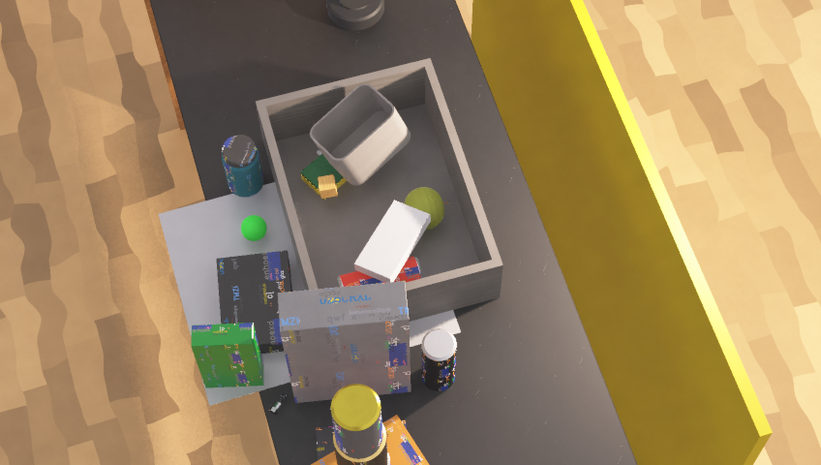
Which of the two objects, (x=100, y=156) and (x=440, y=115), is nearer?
(x=440, y=115)

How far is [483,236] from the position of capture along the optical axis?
7.813 ft

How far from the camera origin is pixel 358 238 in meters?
2.51

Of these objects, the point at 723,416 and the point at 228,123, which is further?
the point at 228,123

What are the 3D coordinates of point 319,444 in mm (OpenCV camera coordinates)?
(-141, 327, 2340)

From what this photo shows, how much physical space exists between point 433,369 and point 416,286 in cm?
13.2

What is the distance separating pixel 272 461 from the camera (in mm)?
3086

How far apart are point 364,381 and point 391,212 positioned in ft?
0.95

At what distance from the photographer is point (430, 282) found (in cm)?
234.2

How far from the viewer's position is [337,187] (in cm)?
254.2

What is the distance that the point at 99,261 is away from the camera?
129.82 inches

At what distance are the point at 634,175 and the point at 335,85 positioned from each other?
517mm

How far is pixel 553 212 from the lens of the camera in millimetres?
3174

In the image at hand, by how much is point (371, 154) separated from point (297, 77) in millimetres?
277

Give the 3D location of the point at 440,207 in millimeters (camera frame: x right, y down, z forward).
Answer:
(50, -40, 2472)

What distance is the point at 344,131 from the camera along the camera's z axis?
8.316ft

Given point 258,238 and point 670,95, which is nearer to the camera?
point 258,238

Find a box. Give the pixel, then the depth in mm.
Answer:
(392, 242), 2416 mm
